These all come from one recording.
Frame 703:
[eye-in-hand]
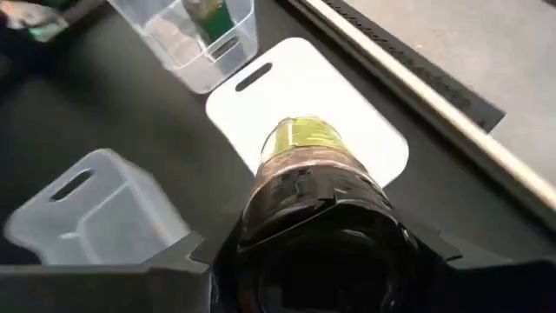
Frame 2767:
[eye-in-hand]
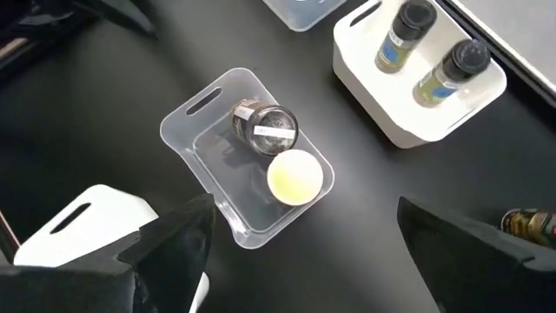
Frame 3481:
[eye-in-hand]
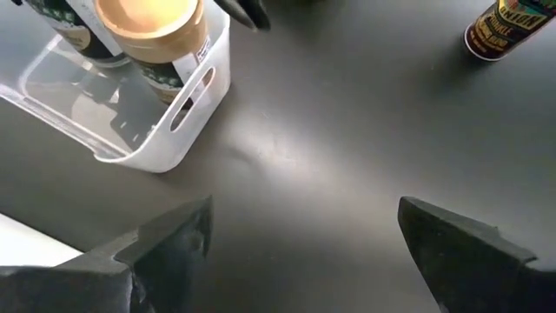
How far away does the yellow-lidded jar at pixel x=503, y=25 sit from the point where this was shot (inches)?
10.4 in

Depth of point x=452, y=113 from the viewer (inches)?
11.3 in

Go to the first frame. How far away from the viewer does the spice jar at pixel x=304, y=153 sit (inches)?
3.6 in

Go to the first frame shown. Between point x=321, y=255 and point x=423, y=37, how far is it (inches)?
60.4 in

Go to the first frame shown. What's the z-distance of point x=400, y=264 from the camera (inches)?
2.6 in

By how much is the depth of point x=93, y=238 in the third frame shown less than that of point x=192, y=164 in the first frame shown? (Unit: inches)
5.8 in

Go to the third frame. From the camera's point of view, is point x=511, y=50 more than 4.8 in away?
Yes

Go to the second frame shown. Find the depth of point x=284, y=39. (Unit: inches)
17.9 in

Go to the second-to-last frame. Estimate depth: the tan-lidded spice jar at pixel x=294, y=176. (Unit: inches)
11.4 in

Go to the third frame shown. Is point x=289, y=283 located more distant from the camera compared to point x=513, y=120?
No

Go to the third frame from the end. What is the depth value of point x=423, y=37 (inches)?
51.9 in

